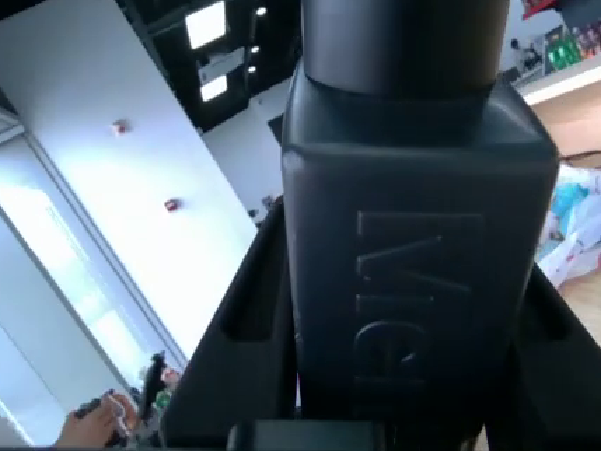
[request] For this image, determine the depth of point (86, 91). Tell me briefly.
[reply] Somewhere near 3.78 m.
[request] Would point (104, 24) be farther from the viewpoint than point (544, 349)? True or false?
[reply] True
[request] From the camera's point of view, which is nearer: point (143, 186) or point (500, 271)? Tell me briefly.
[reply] Point (500, 271), by the look of it.
